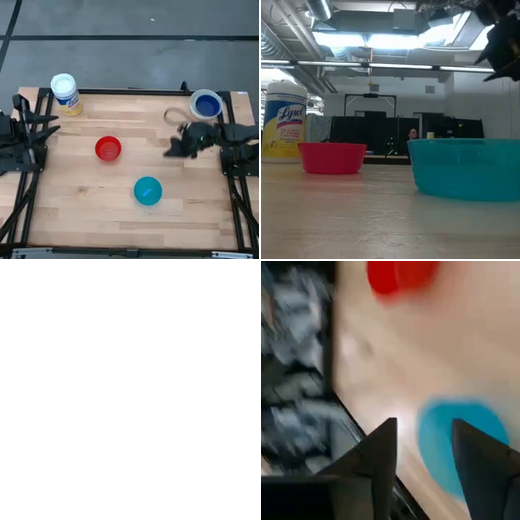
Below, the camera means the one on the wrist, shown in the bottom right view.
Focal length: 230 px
Determine the left-right offset of the red bowl located at (402,276) from the fingertips. (in inches)
Left by 0.6 inches

Right or left: which way to slide the gripper toward the teal bowl located at (437,438)?
Right

How far is the red bowl located at (402,276) in front of your fingers, counting only the direction they point in inches?
11.1 inches

